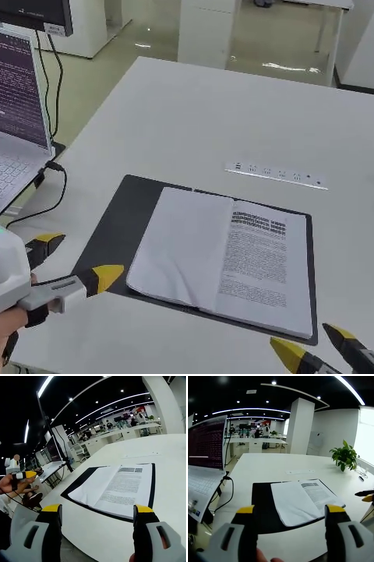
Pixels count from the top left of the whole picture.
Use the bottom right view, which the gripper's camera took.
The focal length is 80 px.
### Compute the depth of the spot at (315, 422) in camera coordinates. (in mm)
3286 mm.

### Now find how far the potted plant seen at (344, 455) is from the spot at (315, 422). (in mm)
3443 mm.

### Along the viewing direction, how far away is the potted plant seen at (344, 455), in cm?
74.6 cm.

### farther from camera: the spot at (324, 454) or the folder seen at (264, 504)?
The spot at (324, 454).

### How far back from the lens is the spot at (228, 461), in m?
2.606 m.

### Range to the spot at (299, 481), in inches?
21.4 in.

